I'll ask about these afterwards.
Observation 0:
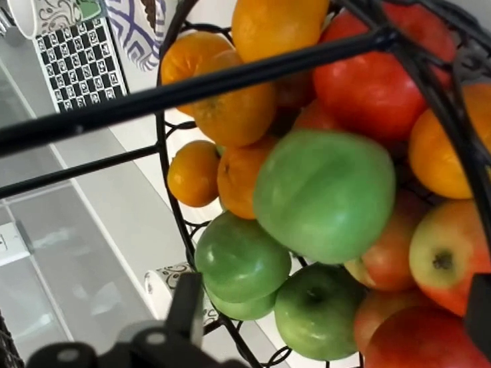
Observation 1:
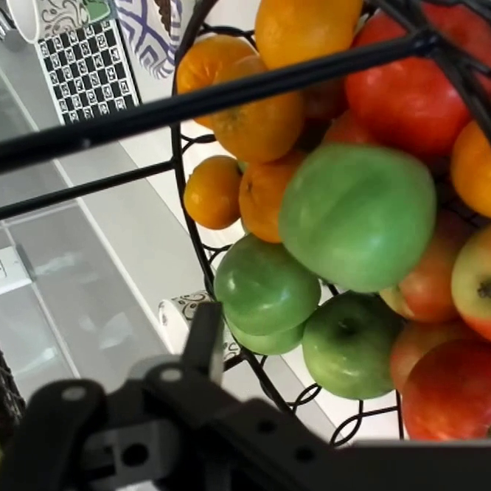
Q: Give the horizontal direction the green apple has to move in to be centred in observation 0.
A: left
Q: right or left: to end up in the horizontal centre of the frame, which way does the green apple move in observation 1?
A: left
